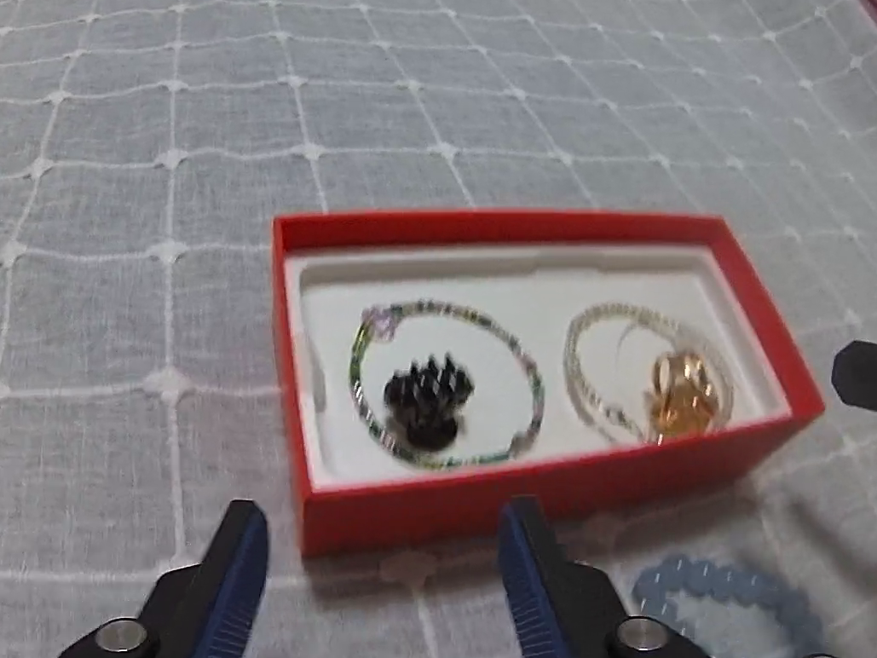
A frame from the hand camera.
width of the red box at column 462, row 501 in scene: 4.1 inches
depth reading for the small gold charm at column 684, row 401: 7.4 inches
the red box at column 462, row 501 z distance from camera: 6.4 inches
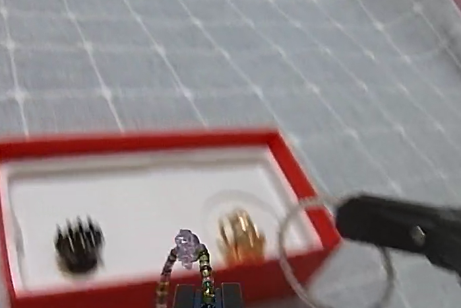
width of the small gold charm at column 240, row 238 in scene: 0.9 inches
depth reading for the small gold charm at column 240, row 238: 10.2 inches
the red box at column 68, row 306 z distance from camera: 8.1 inches
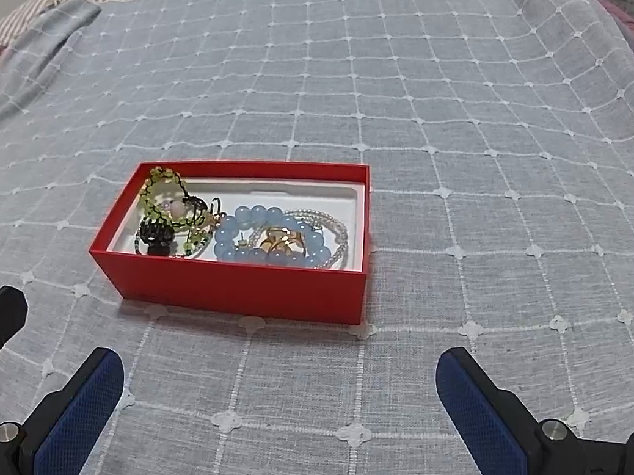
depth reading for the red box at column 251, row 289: 8.8 inches
